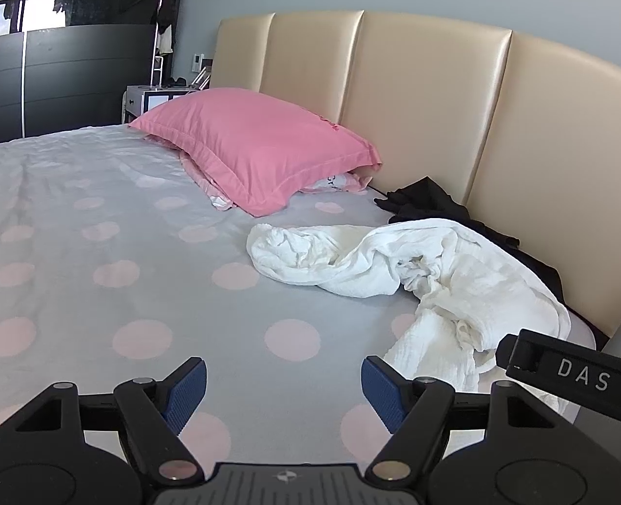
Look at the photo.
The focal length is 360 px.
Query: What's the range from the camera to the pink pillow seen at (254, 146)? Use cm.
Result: Somewhere near 82.7 cm.
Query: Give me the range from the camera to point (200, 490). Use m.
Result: That's 0.050 m.
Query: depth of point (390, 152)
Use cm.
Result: About 95.6 cm.
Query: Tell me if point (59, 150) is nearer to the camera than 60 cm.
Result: no
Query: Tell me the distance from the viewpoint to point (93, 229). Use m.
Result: Estimated at 0.568 m.
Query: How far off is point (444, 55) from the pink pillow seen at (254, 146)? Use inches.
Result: Roughly 20.9 in in a straight line.
